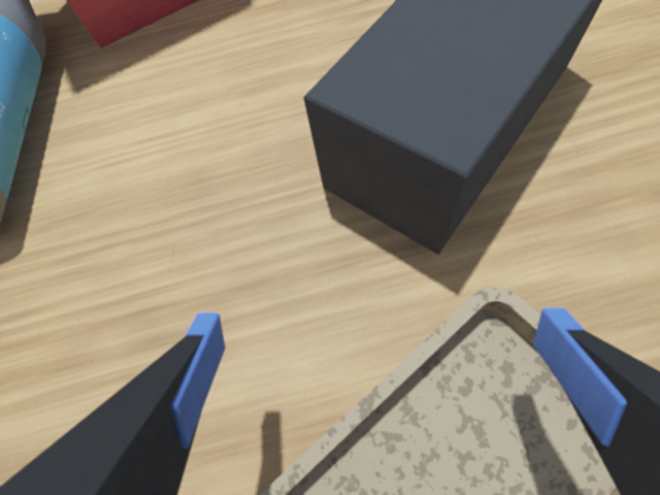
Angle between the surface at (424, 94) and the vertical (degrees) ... 90
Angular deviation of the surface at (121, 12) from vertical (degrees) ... 0
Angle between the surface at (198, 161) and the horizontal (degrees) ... 0
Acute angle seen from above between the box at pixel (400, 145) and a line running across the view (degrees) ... 53
